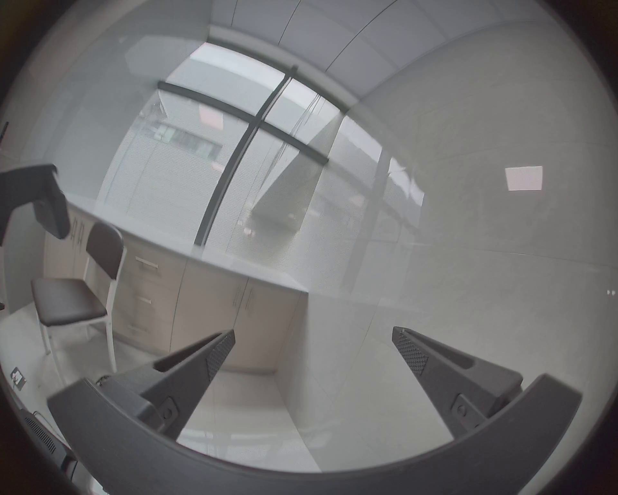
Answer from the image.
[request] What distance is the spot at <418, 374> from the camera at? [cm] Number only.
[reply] 6.1
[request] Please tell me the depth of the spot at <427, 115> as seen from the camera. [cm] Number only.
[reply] 63.4
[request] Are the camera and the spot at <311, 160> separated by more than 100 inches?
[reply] No
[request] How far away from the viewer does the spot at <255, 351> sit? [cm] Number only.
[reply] 102.0
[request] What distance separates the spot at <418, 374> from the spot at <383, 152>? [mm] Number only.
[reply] 1133
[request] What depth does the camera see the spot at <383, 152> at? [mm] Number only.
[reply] 895
